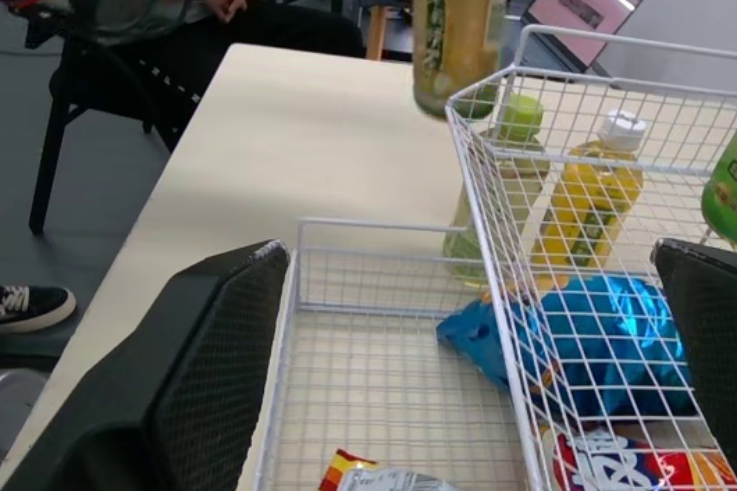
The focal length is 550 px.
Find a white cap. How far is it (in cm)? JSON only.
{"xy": [620, 130], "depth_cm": 37.6}
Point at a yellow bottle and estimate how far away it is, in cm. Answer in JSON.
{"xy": [593, 196], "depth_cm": 39.0}
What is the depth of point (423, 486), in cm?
25.9
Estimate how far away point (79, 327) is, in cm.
34.0
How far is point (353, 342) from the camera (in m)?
0.367
